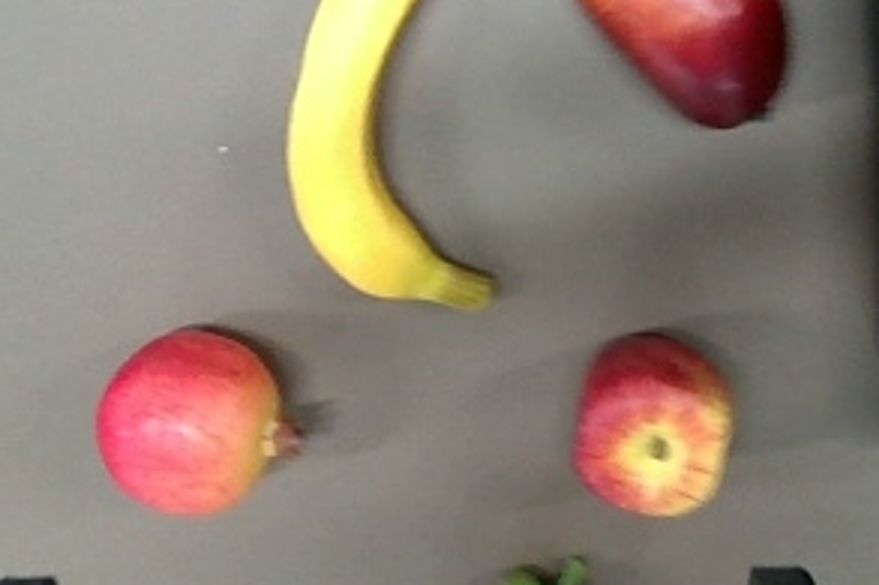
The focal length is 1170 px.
Given a maximum jaw aperture of 8.8 cm, is the apple narrow enough to be grasped between the jaws? (Y/N)
Y.
The banana doesn't move. Which way, right or left, does the apple need to travel in the image to reach it?
Left.
The apple is the goal: which vertical direction on screen gets the banana there?
Down.
